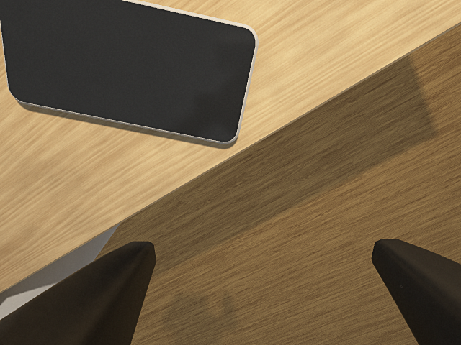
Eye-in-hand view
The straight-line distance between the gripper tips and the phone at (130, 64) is 142 mm.
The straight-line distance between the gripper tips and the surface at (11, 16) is 197 mm.
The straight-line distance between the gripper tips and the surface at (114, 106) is 143 mm.
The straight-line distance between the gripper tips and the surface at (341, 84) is 136 mm.
